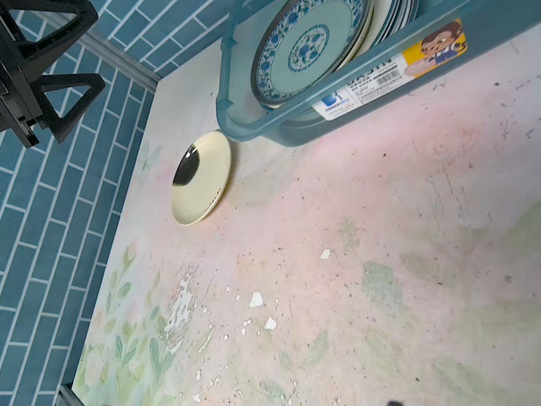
real distance point (79, 383) to the pale yellow plate seen at (201, 177) (cm):
47.8
real distance the translucent teal plastic bin seen at (495, 7) to the teal patterned plate seen at (310, 44) (cm):
17.9
real distance point (194, 293) to point (182, 326) (cm):
4.8
real distance point (220, 366) to point (382, 56) (cm):
34.4
